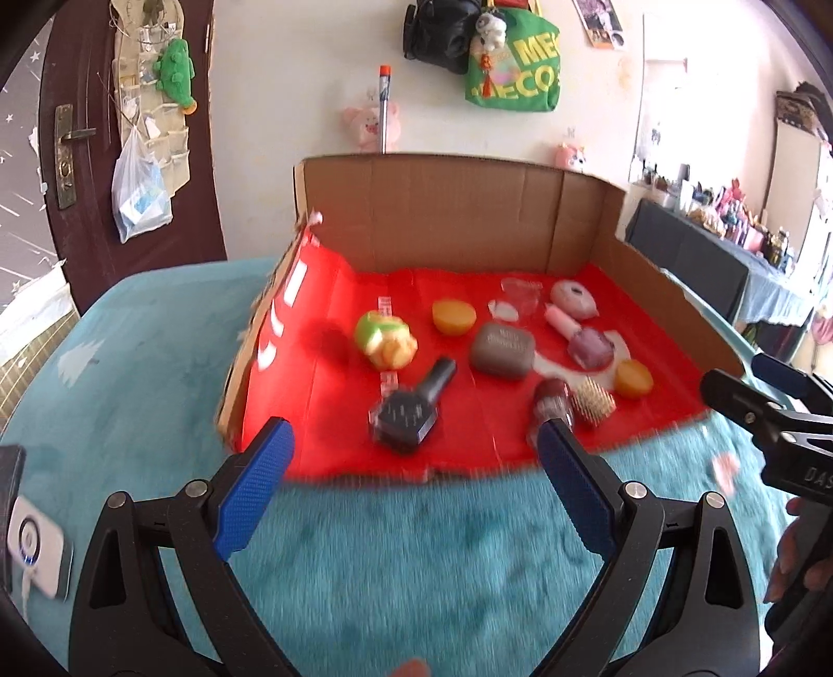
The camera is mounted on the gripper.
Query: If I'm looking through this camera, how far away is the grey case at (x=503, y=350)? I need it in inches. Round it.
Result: Roughly 9 inches from the viewpoint.
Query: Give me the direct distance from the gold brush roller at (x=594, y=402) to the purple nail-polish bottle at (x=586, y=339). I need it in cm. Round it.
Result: Roughly 8 centimeters in a straight line.
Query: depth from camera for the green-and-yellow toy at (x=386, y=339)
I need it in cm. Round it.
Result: Roughly 22 centimeters from the viewpoint.
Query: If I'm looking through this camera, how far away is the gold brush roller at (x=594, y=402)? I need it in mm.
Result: That's 192 millimeters.
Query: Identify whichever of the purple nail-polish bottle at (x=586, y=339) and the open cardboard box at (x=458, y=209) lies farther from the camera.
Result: It's the open cardboard box.
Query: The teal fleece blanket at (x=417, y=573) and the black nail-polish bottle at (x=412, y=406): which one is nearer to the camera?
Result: Pretty sure it's the teal fleece blanket.
